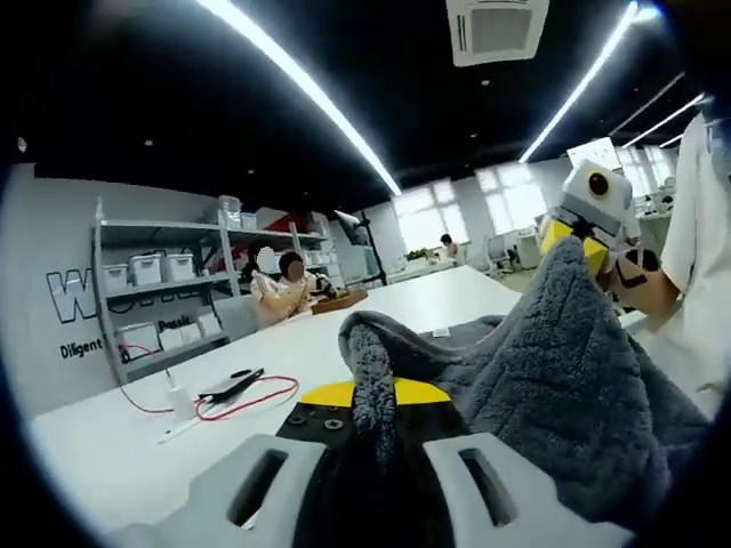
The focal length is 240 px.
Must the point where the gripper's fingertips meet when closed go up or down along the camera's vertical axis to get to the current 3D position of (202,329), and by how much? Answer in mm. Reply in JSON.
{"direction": "down", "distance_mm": 486}

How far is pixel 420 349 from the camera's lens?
0.14 m

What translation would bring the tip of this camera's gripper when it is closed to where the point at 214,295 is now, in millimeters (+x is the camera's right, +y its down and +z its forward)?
(-1857, 186, 2302)

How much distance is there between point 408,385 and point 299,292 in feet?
5.15

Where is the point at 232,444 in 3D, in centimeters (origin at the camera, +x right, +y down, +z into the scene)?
(-17.5, 21.4, 21.1)

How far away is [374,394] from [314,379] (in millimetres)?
357

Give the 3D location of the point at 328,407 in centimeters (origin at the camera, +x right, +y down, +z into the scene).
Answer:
(-1.7, 5.1, 8.3)

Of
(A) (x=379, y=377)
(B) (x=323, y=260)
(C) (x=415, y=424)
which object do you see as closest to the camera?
(C) (x=415, y=424)

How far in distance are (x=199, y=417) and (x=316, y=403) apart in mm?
383

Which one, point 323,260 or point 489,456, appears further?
point 323,260

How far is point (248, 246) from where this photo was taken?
307.6cm

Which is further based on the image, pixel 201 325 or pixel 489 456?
pixel 201 325

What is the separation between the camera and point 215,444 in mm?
208

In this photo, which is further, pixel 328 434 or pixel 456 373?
pixel 456 373

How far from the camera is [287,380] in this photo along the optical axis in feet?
1.38

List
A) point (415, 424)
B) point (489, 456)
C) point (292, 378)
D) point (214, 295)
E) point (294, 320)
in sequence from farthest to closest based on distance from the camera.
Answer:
point (214, 295)
point (294, 320)
point (292, 378)
point (415, 424)
point (489, 456)

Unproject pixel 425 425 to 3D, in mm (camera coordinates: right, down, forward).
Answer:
(18, 51, 69)

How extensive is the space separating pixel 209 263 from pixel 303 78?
7.462 ft

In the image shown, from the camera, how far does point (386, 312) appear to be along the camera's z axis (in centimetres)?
87.6

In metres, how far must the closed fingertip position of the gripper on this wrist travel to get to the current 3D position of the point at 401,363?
0.02

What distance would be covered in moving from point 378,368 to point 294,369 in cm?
44.8

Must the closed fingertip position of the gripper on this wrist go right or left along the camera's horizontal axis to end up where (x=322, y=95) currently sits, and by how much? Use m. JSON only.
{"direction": "left", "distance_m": 0.447}

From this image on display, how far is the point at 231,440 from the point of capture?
0.22 meters

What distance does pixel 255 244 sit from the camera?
314.4 centimetres

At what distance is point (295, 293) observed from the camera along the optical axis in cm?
156.8

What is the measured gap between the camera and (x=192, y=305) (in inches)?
85.19

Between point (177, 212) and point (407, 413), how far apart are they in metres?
3.19
